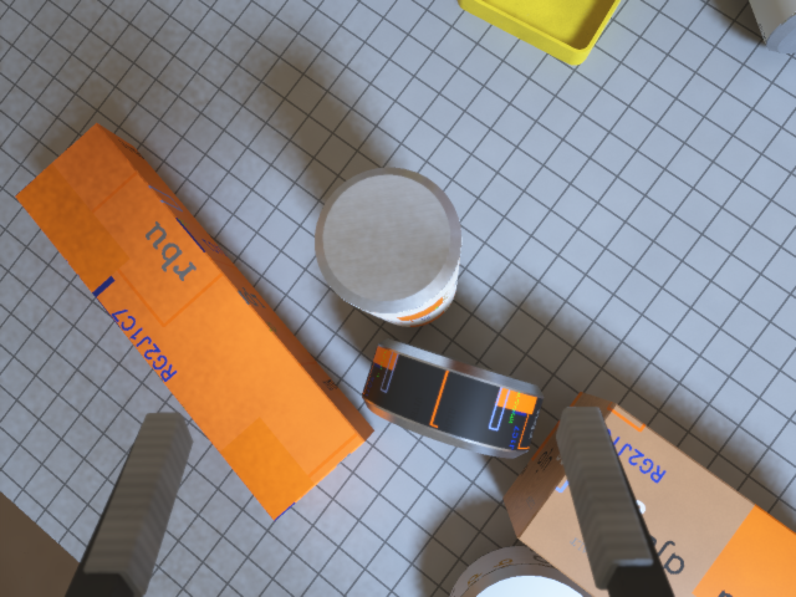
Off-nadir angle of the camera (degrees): 7
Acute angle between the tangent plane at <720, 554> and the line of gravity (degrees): 90
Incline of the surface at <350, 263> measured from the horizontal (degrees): 0
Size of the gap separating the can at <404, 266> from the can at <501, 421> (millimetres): 8
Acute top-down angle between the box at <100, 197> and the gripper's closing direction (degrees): 49
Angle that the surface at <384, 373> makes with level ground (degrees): 51
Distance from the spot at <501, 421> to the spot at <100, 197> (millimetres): 243
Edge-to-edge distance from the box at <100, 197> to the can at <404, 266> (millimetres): 46
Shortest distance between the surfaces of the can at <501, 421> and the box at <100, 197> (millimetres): 14
